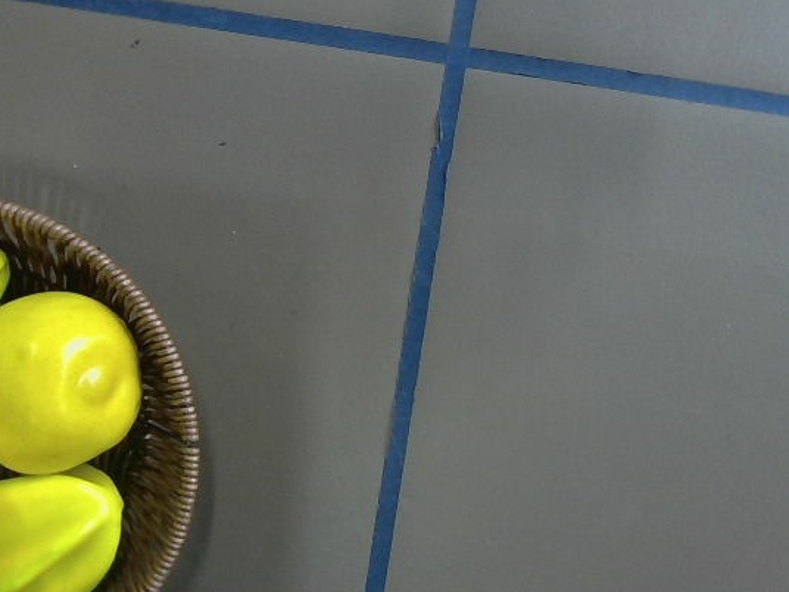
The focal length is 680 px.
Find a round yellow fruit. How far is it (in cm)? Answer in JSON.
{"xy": [47, 382], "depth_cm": 27.5}
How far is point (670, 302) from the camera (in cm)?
35.1
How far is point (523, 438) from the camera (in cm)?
35.6
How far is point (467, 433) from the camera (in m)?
0.36
